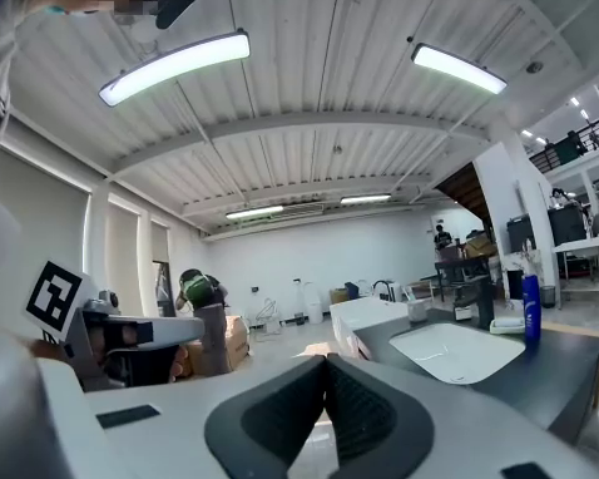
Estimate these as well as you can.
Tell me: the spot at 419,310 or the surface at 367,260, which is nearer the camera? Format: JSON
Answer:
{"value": "spot at 419,310"}
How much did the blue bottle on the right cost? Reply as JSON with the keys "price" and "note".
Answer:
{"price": null, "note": "The photo doesn't show what the bottle cost, so I can't tell."}
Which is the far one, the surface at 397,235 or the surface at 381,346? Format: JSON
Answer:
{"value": "surface at 397,235"}
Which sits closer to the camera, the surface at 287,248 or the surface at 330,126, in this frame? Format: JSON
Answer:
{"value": "surface at 330,126"}
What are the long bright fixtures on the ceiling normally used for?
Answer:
Lighting the room
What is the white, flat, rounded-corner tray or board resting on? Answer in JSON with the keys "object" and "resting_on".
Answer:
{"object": "white tray or board", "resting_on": "dark tabletop"}
